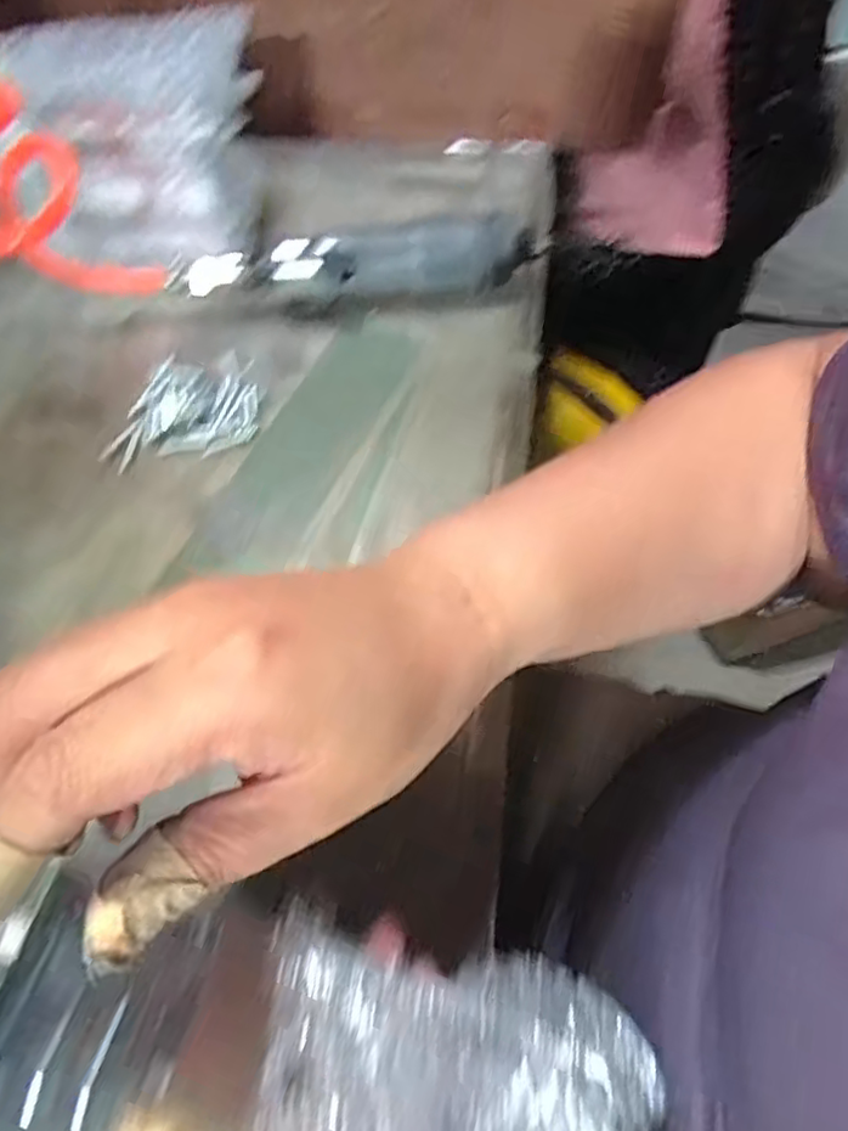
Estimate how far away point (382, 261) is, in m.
0.401
